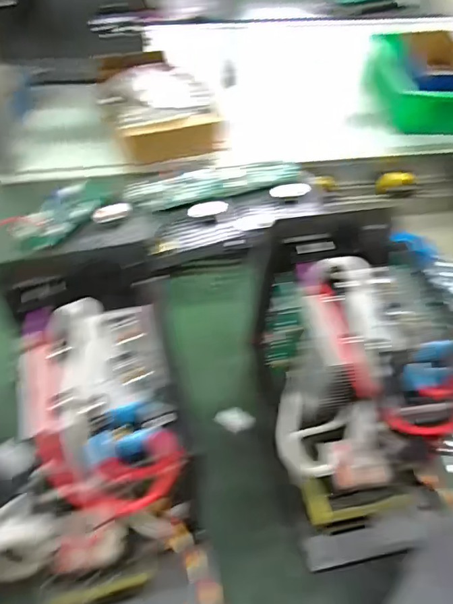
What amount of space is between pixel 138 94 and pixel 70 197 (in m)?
0.21

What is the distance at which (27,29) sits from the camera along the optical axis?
2.635ft

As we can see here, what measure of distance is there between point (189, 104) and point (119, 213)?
0.22m

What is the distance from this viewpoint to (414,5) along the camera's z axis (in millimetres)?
1140

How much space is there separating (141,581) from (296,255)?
24.8cm

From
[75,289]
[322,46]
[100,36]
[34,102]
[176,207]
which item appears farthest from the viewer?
[322,46]

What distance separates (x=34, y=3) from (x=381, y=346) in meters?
0.83

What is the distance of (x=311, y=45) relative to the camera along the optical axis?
1.08 metres

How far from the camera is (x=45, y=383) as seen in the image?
293 millimetres

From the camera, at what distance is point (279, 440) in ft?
1.11

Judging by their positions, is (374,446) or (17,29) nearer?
(374,446)

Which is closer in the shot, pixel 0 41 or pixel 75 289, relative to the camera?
pixel 75 289

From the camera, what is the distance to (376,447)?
336 millimetres

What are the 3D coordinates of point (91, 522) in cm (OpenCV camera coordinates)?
(-8.1, 13.1, 28.3)

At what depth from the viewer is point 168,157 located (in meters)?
0.68

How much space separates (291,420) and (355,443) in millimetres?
48

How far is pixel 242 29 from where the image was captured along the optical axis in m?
1.11

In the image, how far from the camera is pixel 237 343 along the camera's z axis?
455 mm

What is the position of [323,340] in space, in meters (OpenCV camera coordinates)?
(0.067, 0.027, 0.328)

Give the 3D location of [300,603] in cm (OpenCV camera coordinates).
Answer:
(5.2, 21.2, 33.4)

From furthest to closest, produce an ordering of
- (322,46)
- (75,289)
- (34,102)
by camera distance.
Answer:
(322,46) > (34,102) > (75,289)

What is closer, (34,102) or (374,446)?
(374,446)
